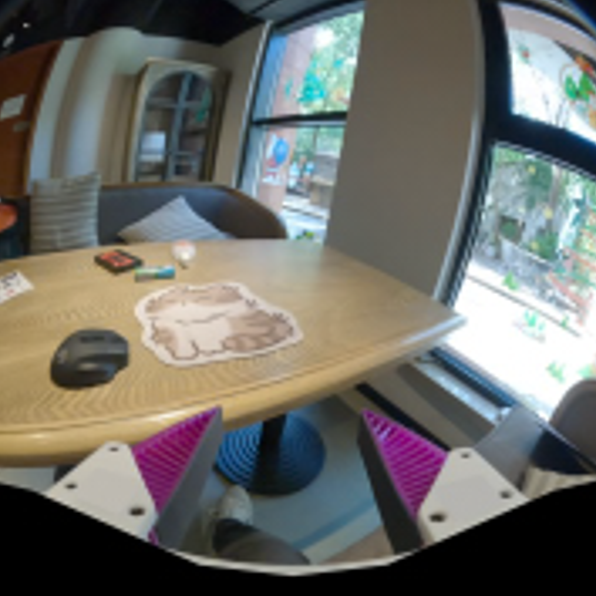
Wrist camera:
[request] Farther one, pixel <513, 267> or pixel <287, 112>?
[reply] pixel <287, 112>
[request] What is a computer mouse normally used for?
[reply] Moving a pointer on a screen
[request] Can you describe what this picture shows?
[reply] A gripper with purple ribbed fingers faces a wooden table holding a black mouse, a cat-shaped mat and a few small items, with a cushioned bench and large windows beyond.
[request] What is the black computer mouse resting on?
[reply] The wooden table
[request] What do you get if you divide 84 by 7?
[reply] Dividing 84 by 7 gives 12.
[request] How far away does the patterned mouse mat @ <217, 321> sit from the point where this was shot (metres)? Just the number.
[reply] 0.452
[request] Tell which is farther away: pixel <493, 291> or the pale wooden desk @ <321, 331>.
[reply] pixel <493, 291>
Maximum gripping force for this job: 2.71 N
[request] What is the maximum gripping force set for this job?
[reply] 2.71 N
